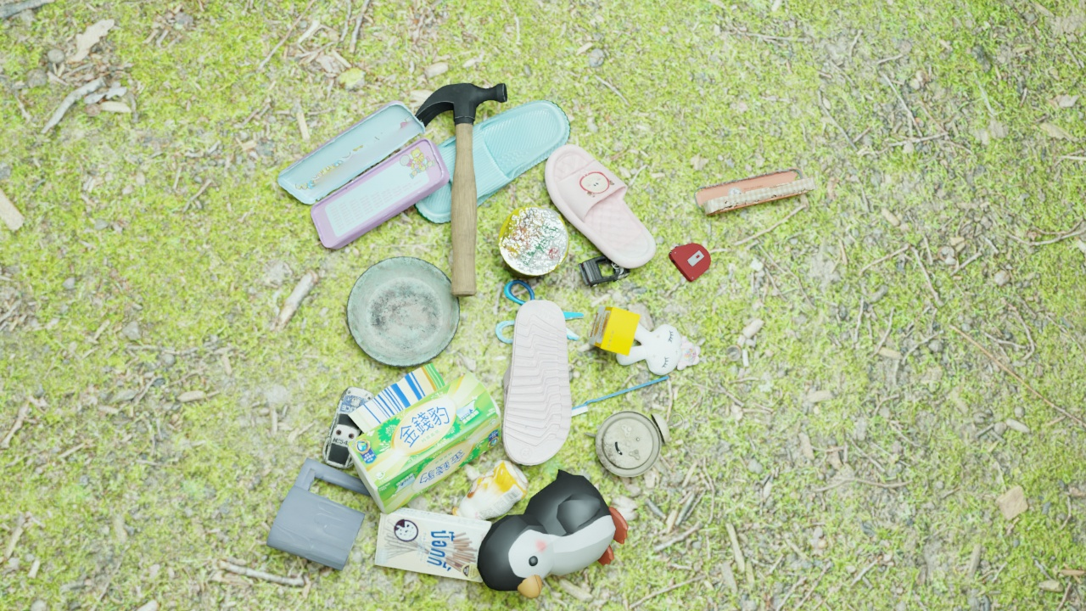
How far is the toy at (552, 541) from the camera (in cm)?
103.1
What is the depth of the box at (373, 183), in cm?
108.4
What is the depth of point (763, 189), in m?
1.179
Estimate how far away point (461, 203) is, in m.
1.077
